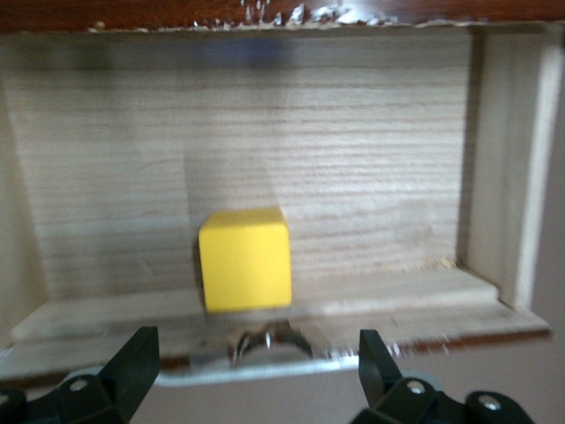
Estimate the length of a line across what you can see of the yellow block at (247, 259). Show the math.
Real size ~ 4.8 cm
Endpoints: (201, 263), (289, 256)
Apparent size = sqrt((289 - 201)**2 + (263 - 256)**2) = 88 px
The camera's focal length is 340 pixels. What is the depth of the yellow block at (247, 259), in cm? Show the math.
Distance = focal length * real size / apparent size = 340 * 4.8 / 88 = 18.5 cm
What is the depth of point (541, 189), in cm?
19.7
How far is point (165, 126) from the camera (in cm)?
21.7
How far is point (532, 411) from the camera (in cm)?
40.7
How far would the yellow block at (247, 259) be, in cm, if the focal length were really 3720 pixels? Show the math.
Distance = focal length * real size / apparent size = 3720 * 4.8 / 88 = 202.9 cm
